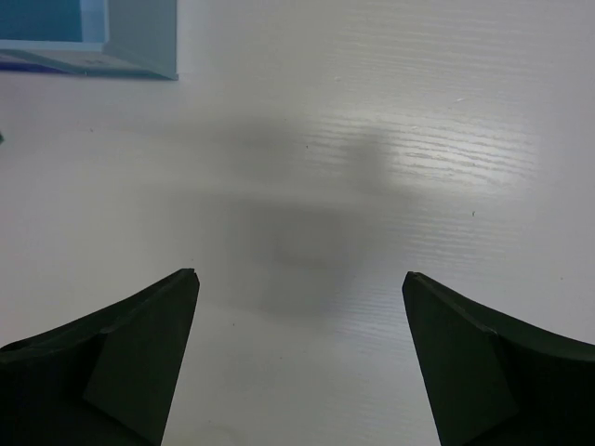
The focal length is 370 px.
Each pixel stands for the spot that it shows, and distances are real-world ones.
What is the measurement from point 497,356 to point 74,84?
30.6 cm

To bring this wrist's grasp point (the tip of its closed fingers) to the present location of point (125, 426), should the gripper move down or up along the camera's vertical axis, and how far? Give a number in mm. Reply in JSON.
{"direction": "down", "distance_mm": 28}

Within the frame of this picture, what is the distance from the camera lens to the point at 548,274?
0.23 m

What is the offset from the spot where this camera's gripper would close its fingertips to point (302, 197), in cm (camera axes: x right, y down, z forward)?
(0.2, -4.2, 9.9)

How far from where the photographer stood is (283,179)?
248 mm

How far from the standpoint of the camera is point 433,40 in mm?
217

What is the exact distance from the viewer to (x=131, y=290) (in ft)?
0.94

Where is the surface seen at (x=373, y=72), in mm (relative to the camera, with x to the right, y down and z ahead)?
(43, -96, 226)

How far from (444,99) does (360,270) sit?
0.12 metres

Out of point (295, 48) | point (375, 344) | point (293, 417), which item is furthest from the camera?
point (293, 417)

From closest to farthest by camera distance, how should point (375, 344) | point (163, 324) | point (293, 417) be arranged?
point (163, 324) → point (375, 344) → point (293, 417)

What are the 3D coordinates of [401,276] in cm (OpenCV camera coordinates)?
(6.6, 3.3, 24.7)

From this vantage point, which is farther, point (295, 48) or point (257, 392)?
point (257, 392)

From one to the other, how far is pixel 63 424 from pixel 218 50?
230 mm

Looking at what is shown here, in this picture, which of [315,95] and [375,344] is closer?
[315,95]

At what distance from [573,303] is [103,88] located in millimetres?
349

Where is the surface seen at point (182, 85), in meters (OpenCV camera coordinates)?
(-0.083, -0.097, 0.248)

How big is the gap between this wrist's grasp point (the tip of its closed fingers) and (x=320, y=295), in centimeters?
11.5

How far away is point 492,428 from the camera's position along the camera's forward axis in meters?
0.08

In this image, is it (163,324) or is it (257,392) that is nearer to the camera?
(163,324)

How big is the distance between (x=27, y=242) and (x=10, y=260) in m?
0.03

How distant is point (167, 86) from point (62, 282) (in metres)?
0.18

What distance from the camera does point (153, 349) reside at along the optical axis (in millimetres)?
107

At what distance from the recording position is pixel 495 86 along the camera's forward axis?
0.709ft

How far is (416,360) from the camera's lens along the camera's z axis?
25.7 centimetres

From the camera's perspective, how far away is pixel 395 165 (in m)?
0.23

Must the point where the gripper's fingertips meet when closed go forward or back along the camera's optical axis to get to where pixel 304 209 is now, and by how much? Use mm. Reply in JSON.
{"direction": "forward", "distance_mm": 101}
